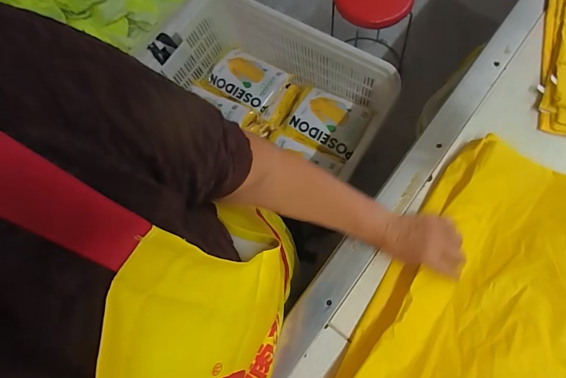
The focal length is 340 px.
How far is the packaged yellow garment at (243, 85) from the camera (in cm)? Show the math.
Opposite edges: (216, 64), (277, 95)
Real span ≈ 27.9 cm
Span in the image = √((277 − 216)² + (95 − 64)²) = 68 px
Distance = focal length × real span / span in the image = 340 × 27.9 / 68 = 139.5 cm
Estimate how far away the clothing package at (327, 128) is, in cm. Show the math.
Opposite edges: (294, 105), (362, 137)
Real span ≈ 28.7 cm
Span in the image = √((362 − 294)² + (137 − 105)²) = 75 px
Distance = focal length × real span / span in the image = 340 × 28.7 / 75 = 130.1 cm
